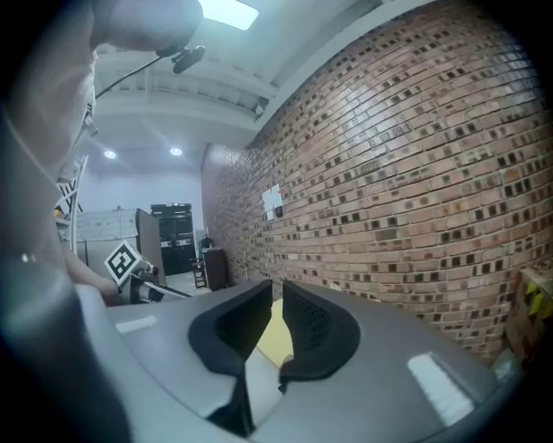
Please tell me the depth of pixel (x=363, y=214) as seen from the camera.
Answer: 652 mm
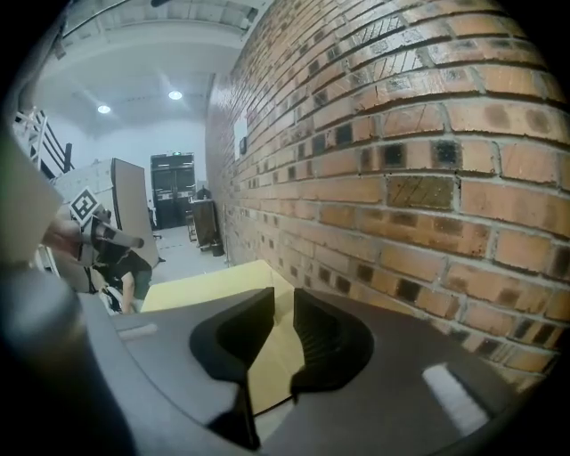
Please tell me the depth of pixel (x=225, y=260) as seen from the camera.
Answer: 2283 mm
